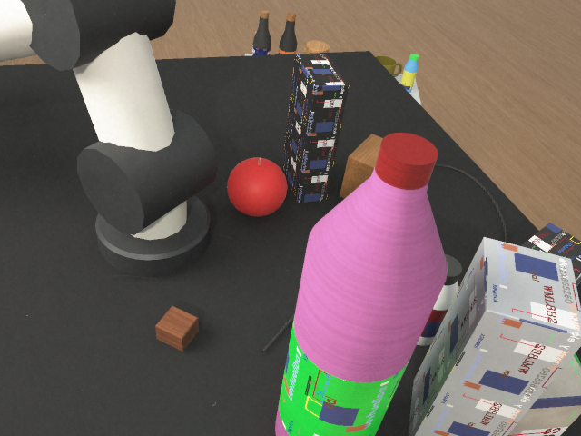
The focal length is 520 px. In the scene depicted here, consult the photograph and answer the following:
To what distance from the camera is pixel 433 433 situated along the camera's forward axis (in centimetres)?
44.3

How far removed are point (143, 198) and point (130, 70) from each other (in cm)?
12.0

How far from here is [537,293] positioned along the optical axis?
0.35m

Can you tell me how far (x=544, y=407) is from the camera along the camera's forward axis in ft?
1.47

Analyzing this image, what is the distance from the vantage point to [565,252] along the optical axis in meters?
0.59

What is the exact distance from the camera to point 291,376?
388 millimetres

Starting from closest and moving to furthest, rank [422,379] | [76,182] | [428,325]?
[422,379] → [428,325] → [76,182]

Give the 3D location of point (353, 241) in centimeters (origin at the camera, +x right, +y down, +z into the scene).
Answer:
(3.5, 1.3, 29.0)

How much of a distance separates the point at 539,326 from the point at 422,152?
0.497ft

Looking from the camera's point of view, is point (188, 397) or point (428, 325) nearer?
point (188, 397)

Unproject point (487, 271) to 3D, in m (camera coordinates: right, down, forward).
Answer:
(0.138, 0.037, 0.363)

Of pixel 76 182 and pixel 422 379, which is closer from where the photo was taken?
pixel 422 379

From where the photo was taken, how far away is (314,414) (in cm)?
38.3

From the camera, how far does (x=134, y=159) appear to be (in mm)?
508

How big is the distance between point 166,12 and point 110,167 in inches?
6.19

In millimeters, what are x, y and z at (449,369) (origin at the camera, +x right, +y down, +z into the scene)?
(120, 113, 390)

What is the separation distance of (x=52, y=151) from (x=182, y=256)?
0.995 ft

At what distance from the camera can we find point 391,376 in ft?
1.14

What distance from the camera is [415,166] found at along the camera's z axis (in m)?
0.26

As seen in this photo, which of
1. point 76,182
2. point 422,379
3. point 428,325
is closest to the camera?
point 422,379

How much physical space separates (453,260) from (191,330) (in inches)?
10.64

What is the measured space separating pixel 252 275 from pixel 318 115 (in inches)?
8.12
